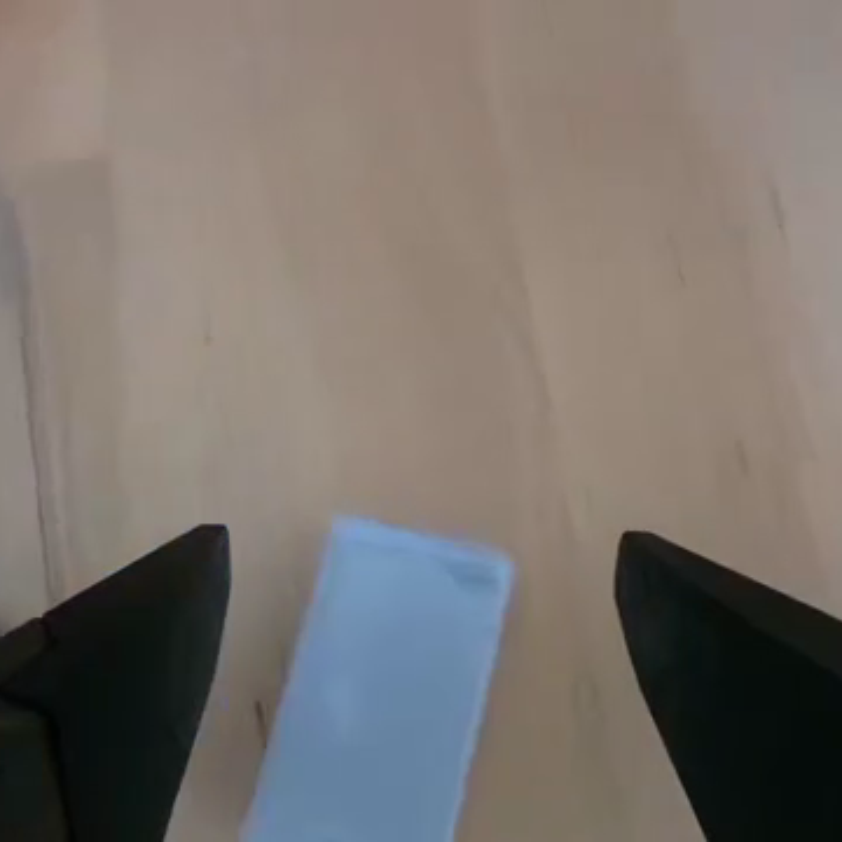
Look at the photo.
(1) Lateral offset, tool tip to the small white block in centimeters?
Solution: 0.3 centimeters to the left.
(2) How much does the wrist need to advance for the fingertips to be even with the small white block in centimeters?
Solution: 1.4 centimeters.
